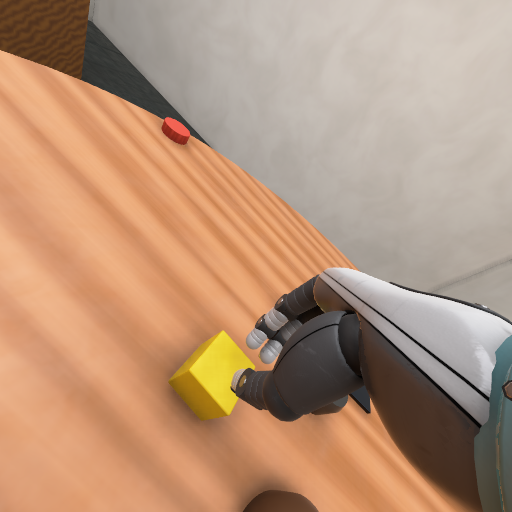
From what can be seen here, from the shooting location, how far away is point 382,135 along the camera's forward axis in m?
1.780

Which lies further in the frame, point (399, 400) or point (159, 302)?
point (159, 302)

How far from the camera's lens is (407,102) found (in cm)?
163.5

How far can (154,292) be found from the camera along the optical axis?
236 millimetres

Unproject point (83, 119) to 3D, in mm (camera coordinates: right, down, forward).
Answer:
(-268, -212, 319)

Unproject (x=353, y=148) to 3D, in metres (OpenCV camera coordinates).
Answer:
(0.900, -0.993, 1.898)

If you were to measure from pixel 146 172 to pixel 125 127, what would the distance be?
4.49 inches

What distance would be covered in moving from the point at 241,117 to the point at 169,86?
949mm

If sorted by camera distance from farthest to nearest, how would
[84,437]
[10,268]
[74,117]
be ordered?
1. [74,117]
2. [10,268]
3. [84,437]

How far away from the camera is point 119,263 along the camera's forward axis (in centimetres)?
23.0

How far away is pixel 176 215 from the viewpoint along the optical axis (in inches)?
12.88

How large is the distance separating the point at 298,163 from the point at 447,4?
1.337 m

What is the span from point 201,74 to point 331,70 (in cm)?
130.6

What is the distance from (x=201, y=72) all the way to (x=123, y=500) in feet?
9.512

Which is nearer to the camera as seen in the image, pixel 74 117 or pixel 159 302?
pixel 159 302

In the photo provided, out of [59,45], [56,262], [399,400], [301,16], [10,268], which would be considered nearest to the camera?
[399,400]

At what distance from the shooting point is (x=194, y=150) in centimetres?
48.4

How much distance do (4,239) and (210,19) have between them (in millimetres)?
2781

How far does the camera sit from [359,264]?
233.5cm

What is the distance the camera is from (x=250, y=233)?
17.01 inches

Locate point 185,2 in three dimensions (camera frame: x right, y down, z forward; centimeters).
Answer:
(-65.9, -236.9, 192.2)

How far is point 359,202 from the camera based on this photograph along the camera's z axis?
6.785ft

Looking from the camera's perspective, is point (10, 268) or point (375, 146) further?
point (375, 146)
